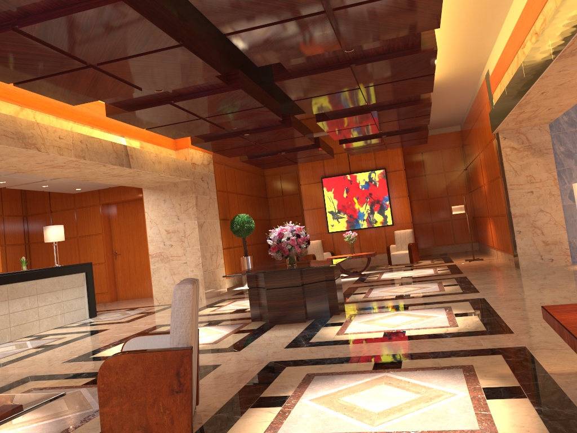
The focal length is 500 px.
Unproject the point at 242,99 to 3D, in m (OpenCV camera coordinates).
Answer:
(-0.69, -1.45, 7.44)

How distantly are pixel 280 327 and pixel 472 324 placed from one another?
8.03 ft

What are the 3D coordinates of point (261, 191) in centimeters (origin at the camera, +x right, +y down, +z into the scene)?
(-95, -18, 1768)

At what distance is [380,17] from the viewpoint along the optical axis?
511 centimetres

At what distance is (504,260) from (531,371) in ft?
28.2

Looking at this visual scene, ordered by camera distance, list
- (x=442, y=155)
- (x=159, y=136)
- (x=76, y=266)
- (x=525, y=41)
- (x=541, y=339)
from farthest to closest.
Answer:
1. (x=442, y=155)
2. (x=159, y=136)
3. (x=76, y=266)
4. (x=525, y=41)
5. (x=541, y=339)

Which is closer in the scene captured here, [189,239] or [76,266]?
[76,266]

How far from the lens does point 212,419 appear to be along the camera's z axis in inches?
134

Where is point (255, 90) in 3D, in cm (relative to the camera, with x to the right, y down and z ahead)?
(-50, -162, 762)

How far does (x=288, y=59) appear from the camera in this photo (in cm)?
601

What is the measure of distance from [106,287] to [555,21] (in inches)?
474

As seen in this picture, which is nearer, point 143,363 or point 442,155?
point 143,363

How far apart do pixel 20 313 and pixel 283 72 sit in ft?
20.2

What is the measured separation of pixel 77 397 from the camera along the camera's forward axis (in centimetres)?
437

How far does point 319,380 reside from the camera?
4011mm

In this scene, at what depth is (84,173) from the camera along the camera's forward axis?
8.96 meters

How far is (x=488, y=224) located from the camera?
12945 millimetres

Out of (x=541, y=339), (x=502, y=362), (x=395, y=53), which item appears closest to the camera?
(x=502, y=362)

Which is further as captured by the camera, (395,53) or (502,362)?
(395,53)

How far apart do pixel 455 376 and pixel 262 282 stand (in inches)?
151

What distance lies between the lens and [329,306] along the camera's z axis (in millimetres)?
7056

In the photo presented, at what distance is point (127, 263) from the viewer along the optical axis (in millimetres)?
13724

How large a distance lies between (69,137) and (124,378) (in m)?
5.47
